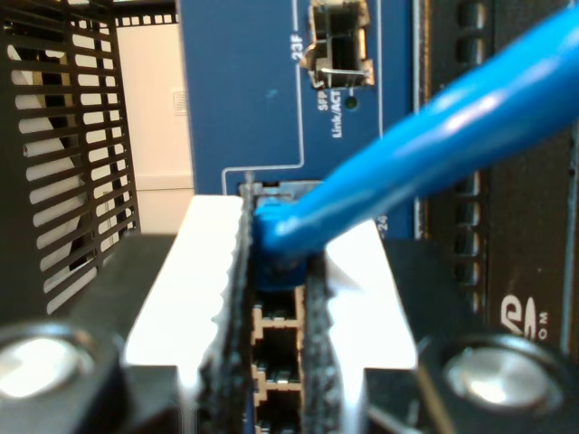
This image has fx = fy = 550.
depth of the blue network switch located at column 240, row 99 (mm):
106
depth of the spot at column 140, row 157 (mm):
1854
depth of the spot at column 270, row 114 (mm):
107
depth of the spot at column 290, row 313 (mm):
120
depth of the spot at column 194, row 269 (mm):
83
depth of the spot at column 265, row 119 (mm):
107
